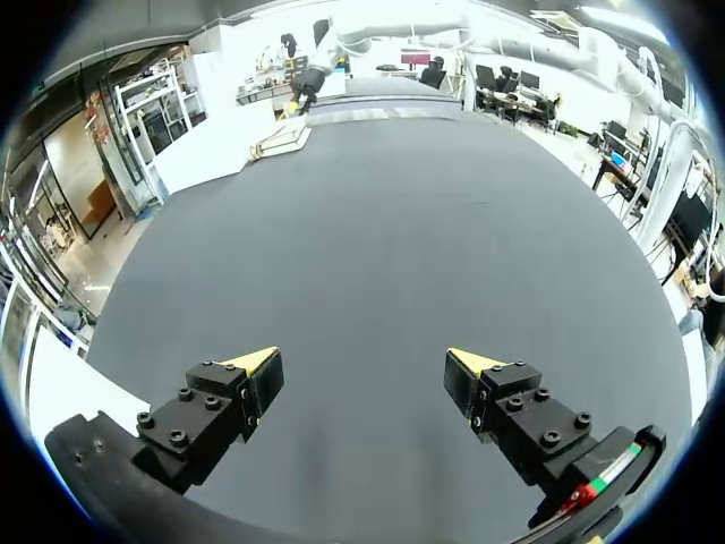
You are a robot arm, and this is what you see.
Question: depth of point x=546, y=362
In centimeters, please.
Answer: Roughly 20.1 centimeters.

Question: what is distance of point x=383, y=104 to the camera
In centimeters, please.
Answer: Around 108.4 centimeters.

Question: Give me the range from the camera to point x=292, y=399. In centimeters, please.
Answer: 21.0 centimeters or so.

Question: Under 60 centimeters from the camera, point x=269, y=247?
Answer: Yes

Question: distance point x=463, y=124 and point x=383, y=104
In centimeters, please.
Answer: Just about 57.3 centimeters.

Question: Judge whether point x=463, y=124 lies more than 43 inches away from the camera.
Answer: No

